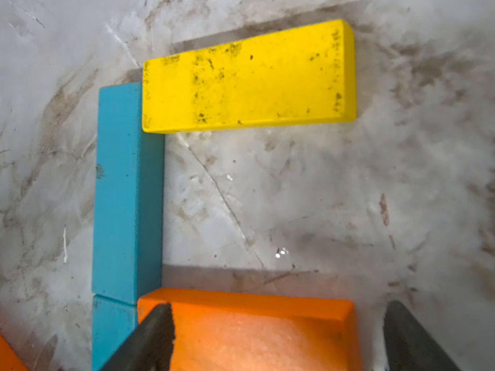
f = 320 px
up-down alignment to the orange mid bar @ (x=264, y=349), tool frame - down: 1.9 cm
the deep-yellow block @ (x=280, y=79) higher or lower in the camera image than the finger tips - higher
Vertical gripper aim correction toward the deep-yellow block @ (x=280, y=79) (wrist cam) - up
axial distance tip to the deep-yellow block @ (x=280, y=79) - 4.3 cm
